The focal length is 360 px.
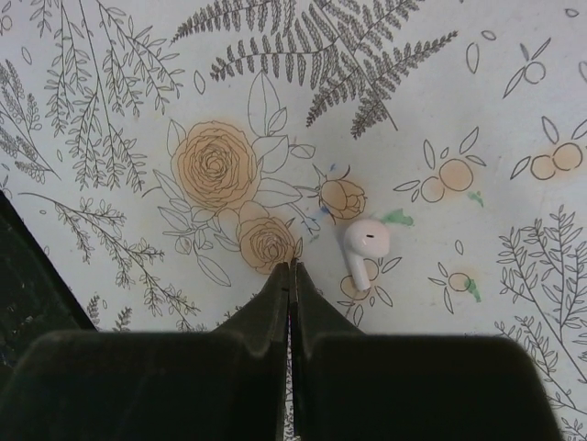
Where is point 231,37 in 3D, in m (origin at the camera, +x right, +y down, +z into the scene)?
(-0.025, -0.075, 0.143)

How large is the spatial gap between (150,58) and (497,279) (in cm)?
17.0

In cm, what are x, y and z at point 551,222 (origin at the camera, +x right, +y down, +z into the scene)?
(9.5, -0.1, 13.1)

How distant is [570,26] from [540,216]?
0.208ft

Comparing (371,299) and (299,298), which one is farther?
(371,299)

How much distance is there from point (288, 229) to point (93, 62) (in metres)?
0.116

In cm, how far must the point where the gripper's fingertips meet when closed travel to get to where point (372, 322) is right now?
4.4

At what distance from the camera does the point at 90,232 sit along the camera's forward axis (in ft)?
0.601

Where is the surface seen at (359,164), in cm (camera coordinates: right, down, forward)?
(2.6, -2.4, 14.3)

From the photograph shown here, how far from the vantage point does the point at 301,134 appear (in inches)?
5.74

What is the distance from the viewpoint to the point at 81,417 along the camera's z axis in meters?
0.030

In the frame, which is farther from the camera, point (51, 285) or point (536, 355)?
point (51, 285)

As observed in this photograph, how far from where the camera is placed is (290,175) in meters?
0.151

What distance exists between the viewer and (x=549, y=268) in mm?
135

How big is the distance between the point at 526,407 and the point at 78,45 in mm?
199

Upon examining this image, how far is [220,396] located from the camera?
0.106 ft

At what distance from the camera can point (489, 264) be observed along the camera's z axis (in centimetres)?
14.0

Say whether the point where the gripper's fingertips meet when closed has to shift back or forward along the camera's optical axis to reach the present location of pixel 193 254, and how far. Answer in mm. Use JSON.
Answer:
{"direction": "forward", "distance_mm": 22}

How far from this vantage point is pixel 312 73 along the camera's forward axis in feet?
0.457

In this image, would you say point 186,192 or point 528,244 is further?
point 186,192

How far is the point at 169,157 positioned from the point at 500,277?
14.8 centimetres

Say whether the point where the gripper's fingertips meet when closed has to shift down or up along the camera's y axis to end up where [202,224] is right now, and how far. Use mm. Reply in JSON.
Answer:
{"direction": "up", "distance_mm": 19}

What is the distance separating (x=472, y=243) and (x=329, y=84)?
0.272ft

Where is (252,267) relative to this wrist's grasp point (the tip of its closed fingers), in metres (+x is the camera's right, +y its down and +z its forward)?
(-0.017, 0.001, 0.016)

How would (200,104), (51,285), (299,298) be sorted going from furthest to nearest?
(51,285) > (200,104) > (299,298)

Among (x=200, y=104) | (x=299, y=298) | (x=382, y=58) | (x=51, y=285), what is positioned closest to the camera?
(x=299, y=298)

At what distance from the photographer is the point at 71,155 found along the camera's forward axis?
175mm
